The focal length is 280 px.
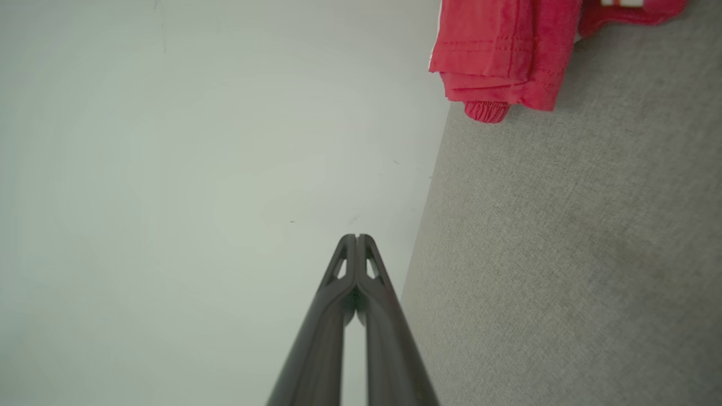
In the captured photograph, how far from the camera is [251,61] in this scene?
0.334 metres

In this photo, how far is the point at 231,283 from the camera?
435mm

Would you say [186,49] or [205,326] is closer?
[186,49]

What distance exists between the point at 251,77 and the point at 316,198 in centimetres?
17.2

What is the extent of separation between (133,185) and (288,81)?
273 millimetres

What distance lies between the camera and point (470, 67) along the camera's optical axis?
0.118 m

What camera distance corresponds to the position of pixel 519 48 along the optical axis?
10.0 cm

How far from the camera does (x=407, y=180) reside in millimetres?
371

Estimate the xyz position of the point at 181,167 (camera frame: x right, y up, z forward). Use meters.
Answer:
(-0.244, 0.049, 0.379)

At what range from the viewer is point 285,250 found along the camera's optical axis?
1.351 ft

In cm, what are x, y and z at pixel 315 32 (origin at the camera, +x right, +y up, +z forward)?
(-5.1, 19.9, 32.1)

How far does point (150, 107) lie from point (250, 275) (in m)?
0.270

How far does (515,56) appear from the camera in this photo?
0.100 metres

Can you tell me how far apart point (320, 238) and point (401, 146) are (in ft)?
0.565

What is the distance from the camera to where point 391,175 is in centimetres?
36.9

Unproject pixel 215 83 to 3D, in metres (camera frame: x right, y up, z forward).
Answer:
(-0.180, 0.150, 0.344)

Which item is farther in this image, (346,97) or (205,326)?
(205,326)

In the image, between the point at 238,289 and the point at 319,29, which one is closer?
the point at 319,29

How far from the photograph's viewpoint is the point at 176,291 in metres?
0.446

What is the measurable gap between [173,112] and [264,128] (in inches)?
4.81
